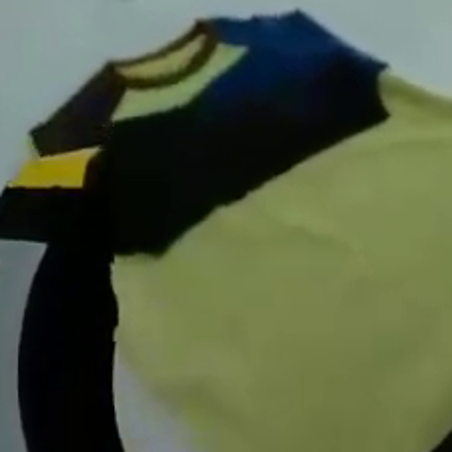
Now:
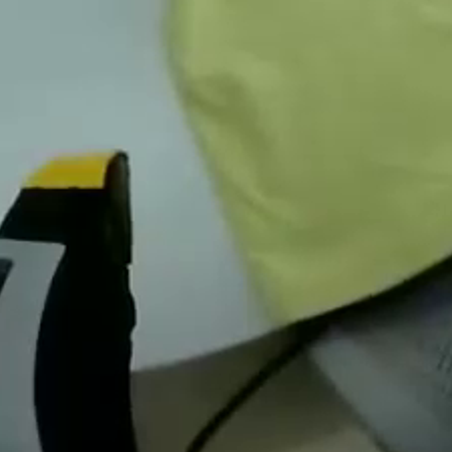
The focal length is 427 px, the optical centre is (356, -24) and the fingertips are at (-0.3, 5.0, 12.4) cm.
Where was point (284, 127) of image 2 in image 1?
[254, 410]
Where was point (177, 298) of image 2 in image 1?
out of view
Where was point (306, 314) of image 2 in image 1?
out of view
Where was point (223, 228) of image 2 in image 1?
out of view
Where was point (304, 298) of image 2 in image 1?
out of view
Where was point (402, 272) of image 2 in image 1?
out of view
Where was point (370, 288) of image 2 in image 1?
out of view
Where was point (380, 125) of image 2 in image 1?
[330, 385]
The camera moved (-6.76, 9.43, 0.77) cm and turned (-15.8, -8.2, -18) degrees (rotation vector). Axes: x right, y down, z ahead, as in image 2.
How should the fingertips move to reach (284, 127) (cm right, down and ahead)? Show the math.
Same point in image 1: (254, 410)
Lens distortion: too large to triangulate
Depth by eye ≈ 20.3 cm
Right of the camera ≈ -3.6 cm
Down from the camera ≈ 7.6 cm
From the fingertips = (right, down, depth) − fingertips = (-3.6, 7.6, 20.3) − (-0.3, 5.0, 12.4) = (-3.3, 2.6, 7.9) cm
If I closed now, would that point be between the fingertips? no
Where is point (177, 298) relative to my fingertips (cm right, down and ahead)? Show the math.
Same point in image 1: out of view, so can't triangulate
Depth by eye ≈ 13.3 cm
Right of the camera ≈ -7.7 cm
Down from the camera ≈ 14.0 cm
From the fingertips = (right, down, depth) − fingertips = (-7.7, 14.0, 13.3) − (-0.3, 5.0, 12.4) = (-7.4, 9.0, 0.9) cm
If I closed now, would that point be between the fingertips? no
